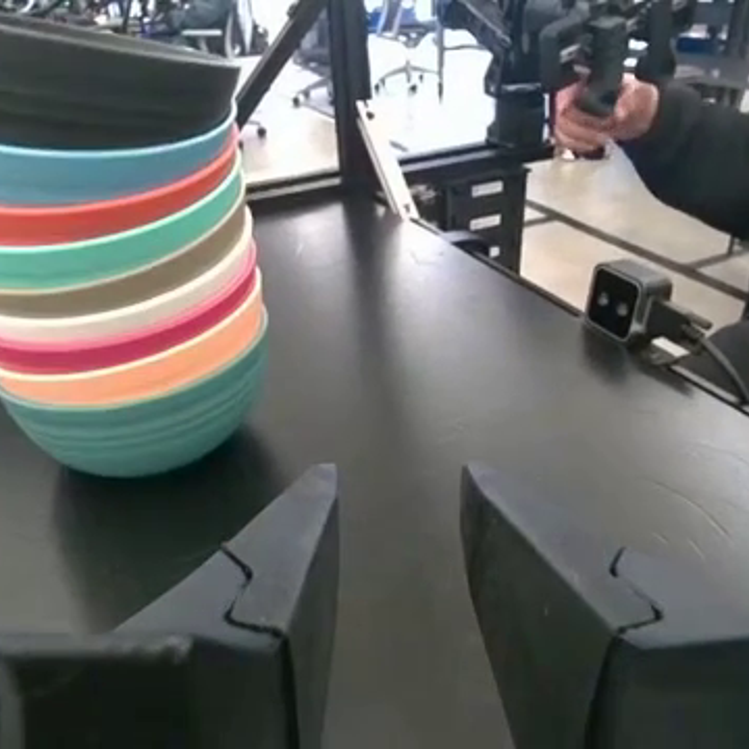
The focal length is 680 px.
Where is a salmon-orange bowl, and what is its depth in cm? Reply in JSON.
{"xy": [161, 373], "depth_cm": 31.7}
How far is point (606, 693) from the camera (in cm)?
6.0
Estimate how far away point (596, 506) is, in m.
0.33
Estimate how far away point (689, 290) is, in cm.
246.9
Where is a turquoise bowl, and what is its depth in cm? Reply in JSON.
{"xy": [138, 437], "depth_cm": 33.4}
